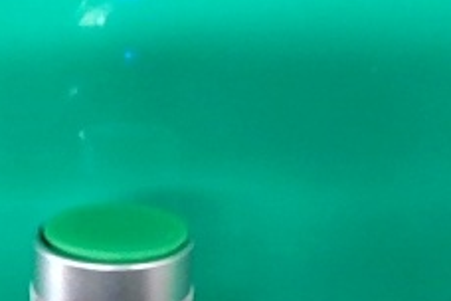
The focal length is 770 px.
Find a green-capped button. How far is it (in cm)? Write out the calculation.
Location: (119, 234)
Opposite edges: (44, 233), (188, 233)
Span in the image = 188 − 44 = 144 px
True span ≈ 2.5 cm
Depth = focal length × true span / span in the image = 770 × 2.5 / 144 = 13.4 cm
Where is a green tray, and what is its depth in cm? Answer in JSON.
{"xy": [422, 16], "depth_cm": 15.6}
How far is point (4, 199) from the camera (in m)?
0.168
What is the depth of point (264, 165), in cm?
16.6
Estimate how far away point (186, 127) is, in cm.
16.3
